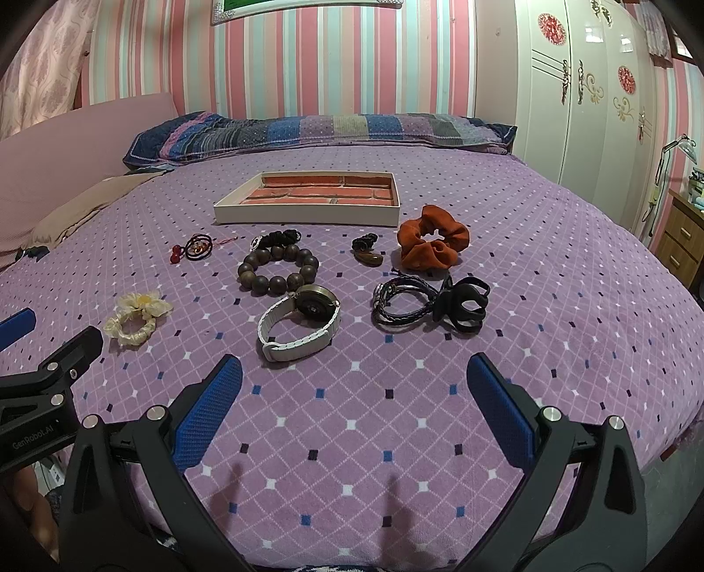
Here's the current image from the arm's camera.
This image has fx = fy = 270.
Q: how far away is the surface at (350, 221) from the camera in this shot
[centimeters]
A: The surface at (350, 221) sits about 42.5 centimeters away.
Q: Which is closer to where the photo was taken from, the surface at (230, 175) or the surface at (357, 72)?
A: I'd say the surface at (230, 175).
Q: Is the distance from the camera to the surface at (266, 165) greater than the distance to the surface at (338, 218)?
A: Yes.
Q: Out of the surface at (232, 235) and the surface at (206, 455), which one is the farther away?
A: The surface at (232, 235) is the farther one.
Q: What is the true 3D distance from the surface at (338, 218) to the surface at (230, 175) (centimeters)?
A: The distance is about 55.5 centimeters.
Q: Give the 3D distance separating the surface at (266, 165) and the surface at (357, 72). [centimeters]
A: They're about 120.3 centimeters apart.
